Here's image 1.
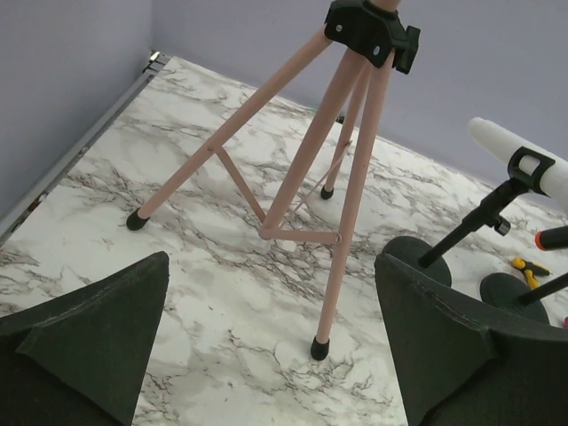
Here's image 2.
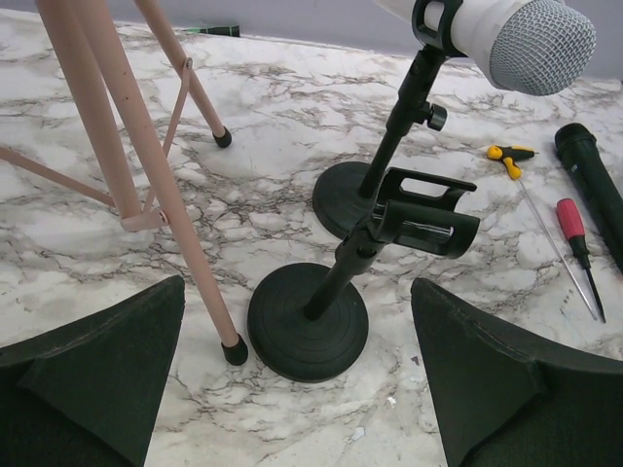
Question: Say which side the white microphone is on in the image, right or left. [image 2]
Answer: right

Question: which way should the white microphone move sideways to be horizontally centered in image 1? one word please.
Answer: left

